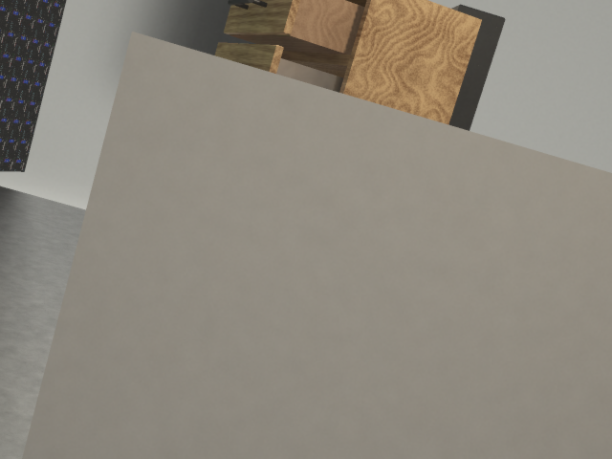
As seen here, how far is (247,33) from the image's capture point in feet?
4.778

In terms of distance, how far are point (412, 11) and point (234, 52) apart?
0.354m

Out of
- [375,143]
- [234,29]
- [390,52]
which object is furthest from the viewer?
[234,29]

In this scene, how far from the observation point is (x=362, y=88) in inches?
49.83

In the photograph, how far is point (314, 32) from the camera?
1.250m

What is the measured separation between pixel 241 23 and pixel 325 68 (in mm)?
174

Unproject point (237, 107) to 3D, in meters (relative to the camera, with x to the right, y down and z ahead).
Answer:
(-0.059, -0.105, 0.706)

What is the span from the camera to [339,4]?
4.109 feet

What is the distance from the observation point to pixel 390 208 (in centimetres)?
73.0

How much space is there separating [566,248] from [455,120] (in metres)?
1.615

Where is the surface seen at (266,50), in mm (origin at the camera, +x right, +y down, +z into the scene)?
(-62, -280, 1279)

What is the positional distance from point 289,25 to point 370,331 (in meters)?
0.635

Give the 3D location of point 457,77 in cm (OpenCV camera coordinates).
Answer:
(24.1, -24.1, 131.3)

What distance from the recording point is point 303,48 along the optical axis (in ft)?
4.593

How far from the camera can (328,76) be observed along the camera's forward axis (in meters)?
1.272

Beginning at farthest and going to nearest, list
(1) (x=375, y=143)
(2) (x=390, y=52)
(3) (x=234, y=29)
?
(3) (x=234, y=29) > (2) (x=390, y=52) > (1) (x=375, y=143)

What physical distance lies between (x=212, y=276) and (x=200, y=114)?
0.144 m

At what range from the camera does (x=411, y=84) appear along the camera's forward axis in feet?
4.233

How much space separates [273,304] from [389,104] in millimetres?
629

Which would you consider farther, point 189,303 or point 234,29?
point 234,29

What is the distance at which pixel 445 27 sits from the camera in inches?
50.65

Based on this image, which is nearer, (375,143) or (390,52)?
(375,143)
